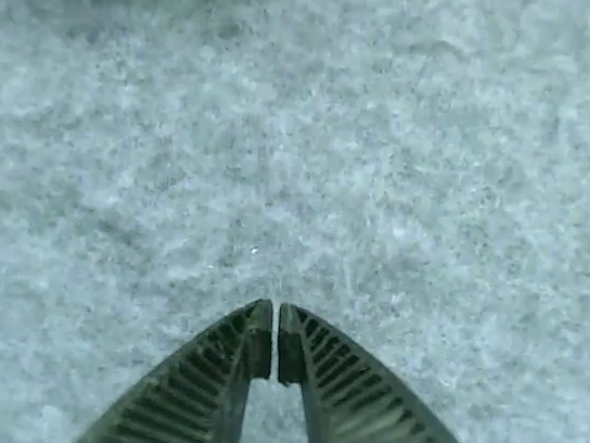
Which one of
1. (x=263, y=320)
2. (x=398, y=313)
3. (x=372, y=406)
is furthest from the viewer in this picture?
(x=398, y=313)

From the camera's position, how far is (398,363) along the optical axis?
134mm

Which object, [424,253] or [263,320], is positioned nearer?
[263,320]

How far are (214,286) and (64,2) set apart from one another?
101 millimetres

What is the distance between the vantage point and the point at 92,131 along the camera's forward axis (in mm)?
149

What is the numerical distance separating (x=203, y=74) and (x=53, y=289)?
7.6 centimetres

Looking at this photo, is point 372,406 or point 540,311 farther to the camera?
point 540,311

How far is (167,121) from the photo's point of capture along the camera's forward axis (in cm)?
14.8

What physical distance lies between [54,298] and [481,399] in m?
0.122

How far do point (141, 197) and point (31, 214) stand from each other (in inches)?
1.26

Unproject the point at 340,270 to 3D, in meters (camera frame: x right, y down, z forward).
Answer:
(0.013, 0.014, 0.138)

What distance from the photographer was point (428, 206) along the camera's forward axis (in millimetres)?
140

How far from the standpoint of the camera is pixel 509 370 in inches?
5.22

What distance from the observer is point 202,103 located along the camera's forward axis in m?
0.148

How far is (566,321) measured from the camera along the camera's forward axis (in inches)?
5.26

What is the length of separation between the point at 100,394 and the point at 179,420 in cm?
6.2

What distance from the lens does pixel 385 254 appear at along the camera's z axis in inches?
5.45

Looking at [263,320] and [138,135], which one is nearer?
[263,320]

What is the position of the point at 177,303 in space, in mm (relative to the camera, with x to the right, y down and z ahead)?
(-33, 23, 139)

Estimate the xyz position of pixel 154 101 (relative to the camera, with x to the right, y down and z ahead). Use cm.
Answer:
(-4.2, -3.6, 14.9)

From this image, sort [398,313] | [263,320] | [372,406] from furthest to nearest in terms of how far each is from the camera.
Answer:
[398,313]
[263,320]
[372,406]

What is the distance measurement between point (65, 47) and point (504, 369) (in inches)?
6.30

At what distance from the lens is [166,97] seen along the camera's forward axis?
0.149m
